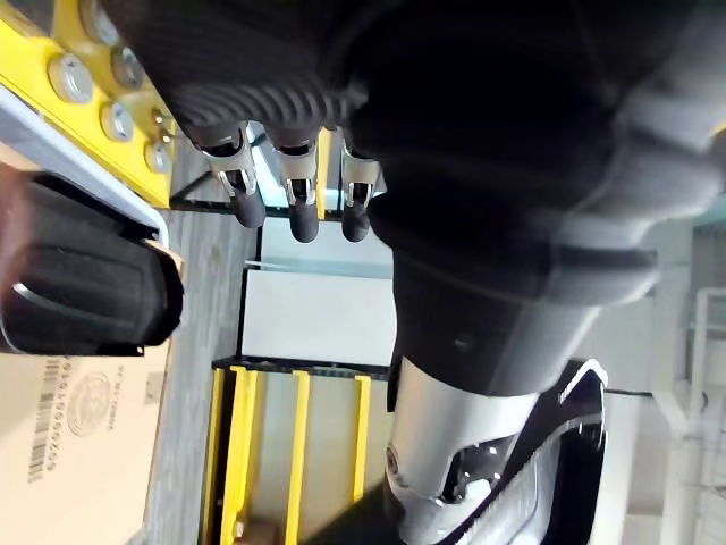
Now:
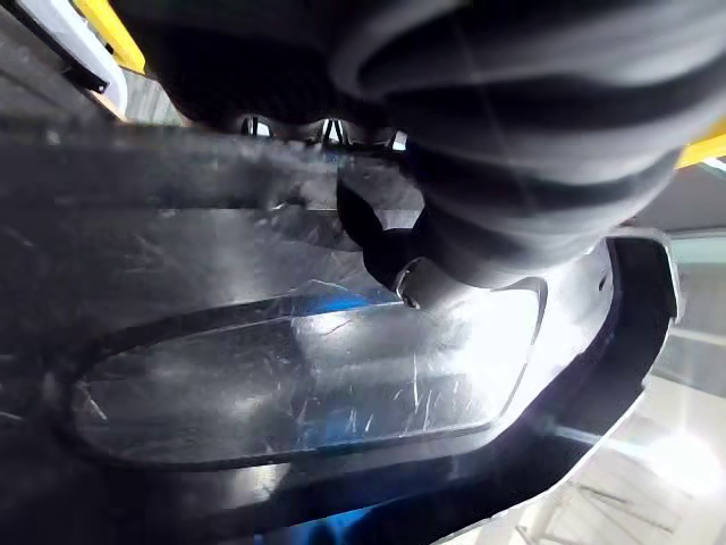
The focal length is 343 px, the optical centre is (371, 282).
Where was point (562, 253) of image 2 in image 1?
moved
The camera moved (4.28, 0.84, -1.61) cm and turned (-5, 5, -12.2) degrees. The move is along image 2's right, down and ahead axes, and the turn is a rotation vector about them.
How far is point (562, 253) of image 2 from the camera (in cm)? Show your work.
Match in image 1: it moved, so can't triangulate
Depth ≈ 6.5 cm
